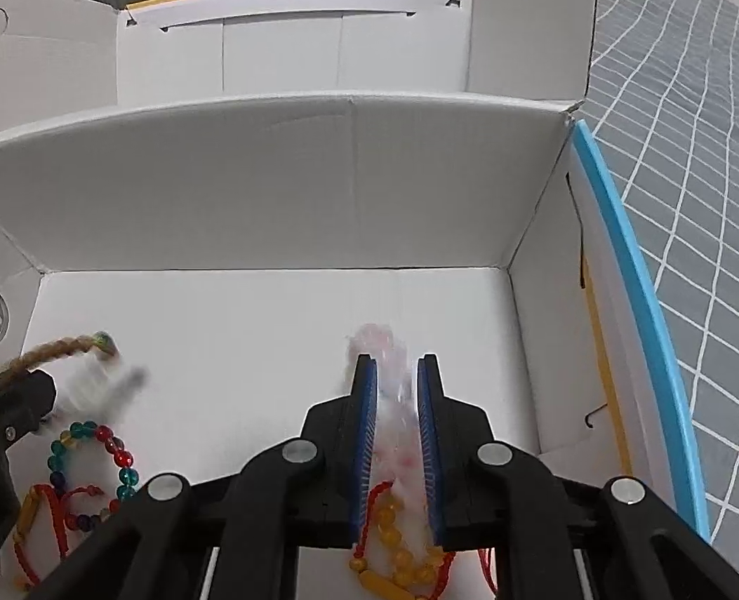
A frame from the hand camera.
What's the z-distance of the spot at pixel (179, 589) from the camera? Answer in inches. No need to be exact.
It's about 2 in away.
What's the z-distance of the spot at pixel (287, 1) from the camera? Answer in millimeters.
Depth: 315 mm.
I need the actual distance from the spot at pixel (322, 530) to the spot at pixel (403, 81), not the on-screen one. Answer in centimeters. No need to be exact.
Straight line: 37 cm.
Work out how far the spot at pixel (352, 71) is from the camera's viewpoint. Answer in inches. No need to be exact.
Roughly 14 in.
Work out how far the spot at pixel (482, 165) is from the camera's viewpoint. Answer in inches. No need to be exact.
Maybe 7 in.
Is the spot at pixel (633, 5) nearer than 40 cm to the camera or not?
No
